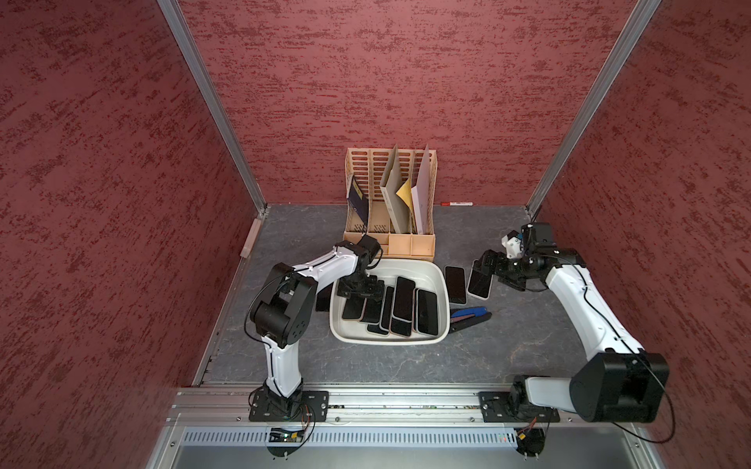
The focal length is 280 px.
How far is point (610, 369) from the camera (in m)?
0.399
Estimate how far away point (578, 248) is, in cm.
98.7
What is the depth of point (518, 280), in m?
0.704
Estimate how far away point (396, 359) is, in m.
0.839
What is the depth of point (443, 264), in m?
1.060
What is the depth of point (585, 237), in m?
0.948
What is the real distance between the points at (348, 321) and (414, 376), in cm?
25.6
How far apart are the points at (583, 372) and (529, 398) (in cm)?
25.0
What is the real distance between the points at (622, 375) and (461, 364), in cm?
48.3
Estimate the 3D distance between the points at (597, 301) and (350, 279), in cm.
55.4
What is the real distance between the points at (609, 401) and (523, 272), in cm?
30.5
